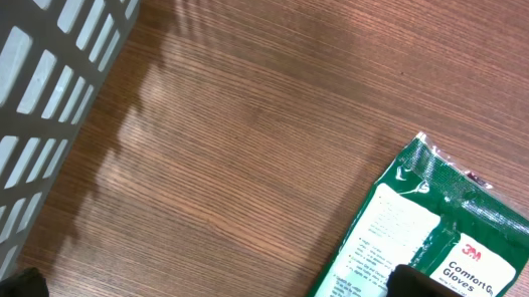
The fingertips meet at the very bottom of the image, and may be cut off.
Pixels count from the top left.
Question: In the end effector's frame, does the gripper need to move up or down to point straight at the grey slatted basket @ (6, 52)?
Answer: up

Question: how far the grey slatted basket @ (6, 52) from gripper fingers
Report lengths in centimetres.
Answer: ~10.8 cm

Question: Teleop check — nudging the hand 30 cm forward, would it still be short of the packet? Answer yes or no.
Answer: no

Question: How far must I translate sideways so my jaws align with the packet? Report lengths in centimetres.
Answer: 16.2 cm right

